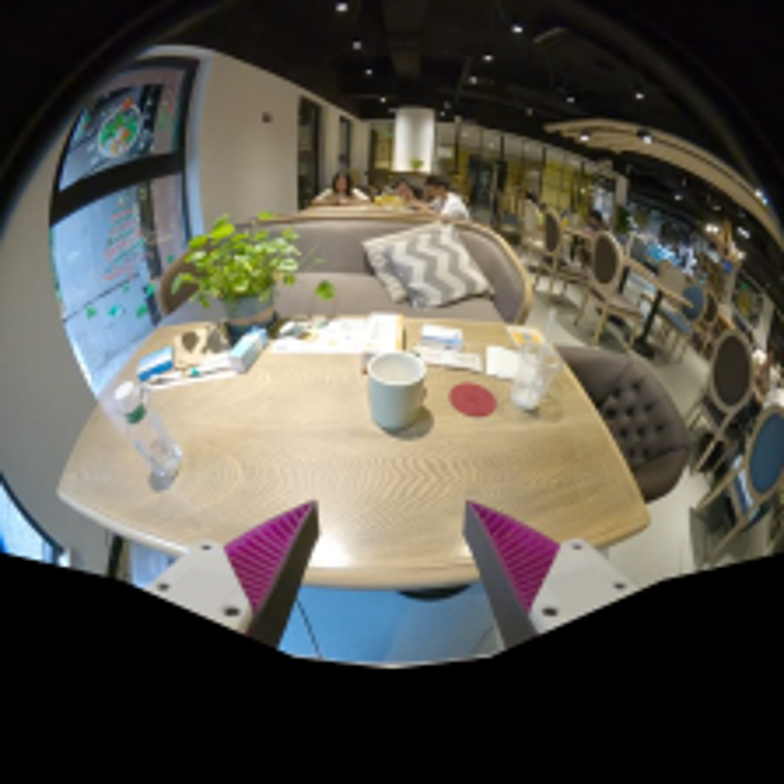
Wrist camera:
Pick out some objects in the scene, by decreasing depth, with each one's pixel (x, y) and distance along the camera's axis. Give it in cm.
- wooden chair: [554, 264]; 248.3 cm
- wooden chair: [607, 260]; 178.5 cm
- gray sofa: [334, 239]; 144.1 cm
- gray chevron pillow: [376, 250]; 139.6 cm
- gray chevron pillow: [435, 267]; 129.2 cm
- blue tissue pack: [250, 344]; 58.7 cm
- blue tissue pack: [162, 358]; 55.9 cm
- green potted plant: [239, 267]; 55.2 cm
- red round coaster: [474, 400]; 55.1 cm
- clear drinking glass: [540, 362]; 48.0 cm
- white mug: [397, 393]; 43.7 cm
- clear plastic bottle: [155, 446]; 34.2 cm

